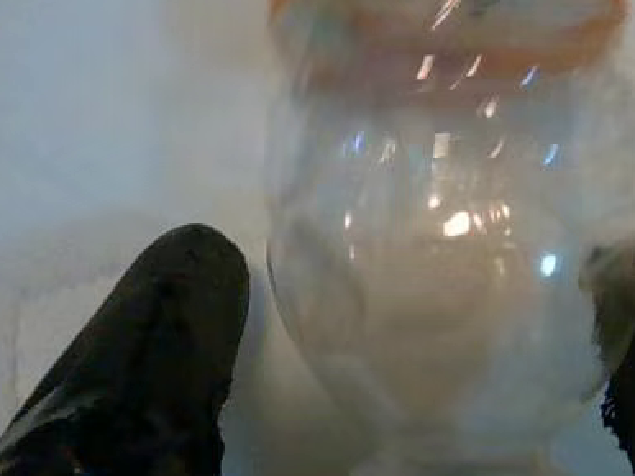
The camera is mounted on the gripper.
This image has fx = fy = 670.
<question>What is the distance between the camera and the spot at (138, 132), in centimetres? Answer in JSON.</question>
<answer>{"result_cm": 11.7}</answer>
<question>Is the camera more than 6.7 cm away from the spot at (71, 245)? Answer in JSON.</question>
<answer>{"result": true}</answer>
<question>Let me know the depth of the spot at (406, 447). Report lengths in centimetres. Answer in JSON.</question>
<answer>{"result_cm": 8.4}</answer>
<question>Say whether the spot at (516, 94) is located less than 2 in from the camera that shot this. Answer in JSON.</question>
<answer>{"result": false}</answer>
